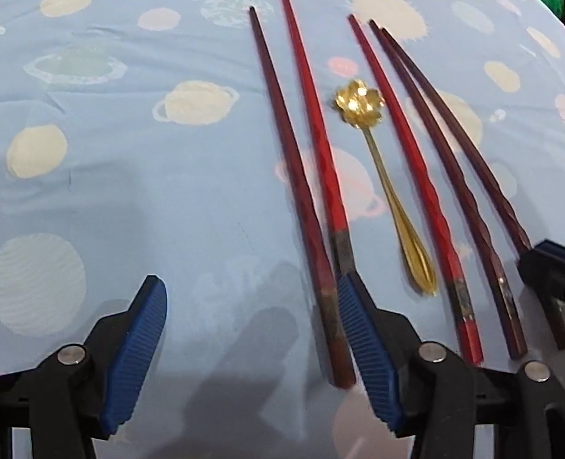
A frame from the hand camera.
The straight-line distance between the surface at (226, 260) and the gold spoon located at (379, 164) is 9.0 centimeters.
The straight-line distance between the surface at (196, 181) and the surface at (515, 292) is 16.4 centimeters.
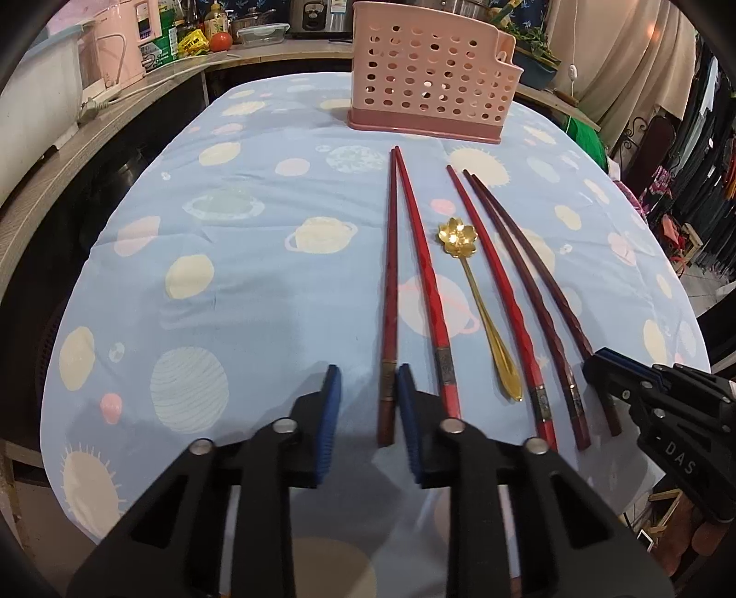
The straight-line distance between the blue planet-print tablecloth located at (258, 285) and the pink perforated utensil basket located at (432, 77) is 25.2 centimeters.
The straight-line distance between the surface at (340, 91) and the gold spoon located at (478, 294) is 37.7 centimeters.
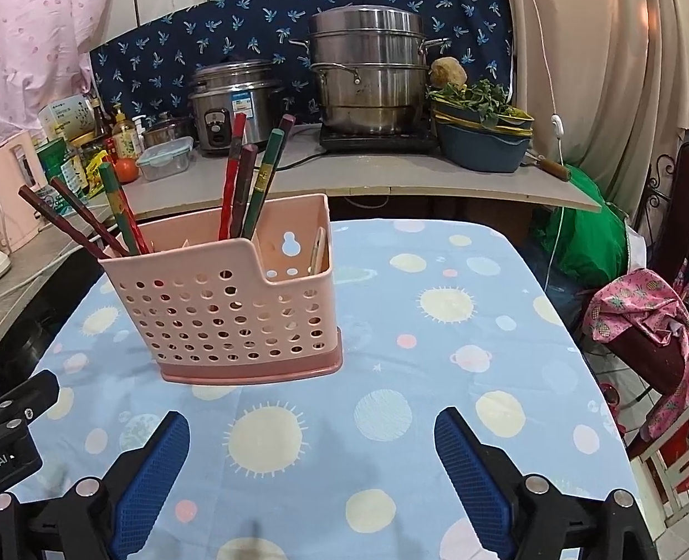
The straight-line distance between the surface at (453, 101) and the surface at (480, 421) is 62.4 centimeters.
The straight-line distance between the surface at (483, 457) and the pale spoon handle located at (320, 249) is 22.5 centimeters.
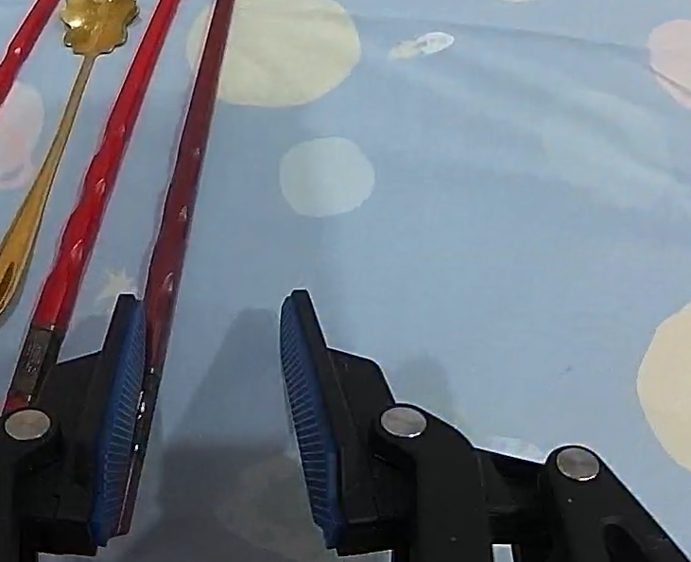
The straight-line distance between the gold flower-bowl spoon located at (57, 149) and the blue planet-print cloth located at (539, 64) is 14.8 centimeters.
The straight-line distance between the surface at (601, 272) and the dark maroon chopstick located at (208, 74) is 12.4 centimeters.
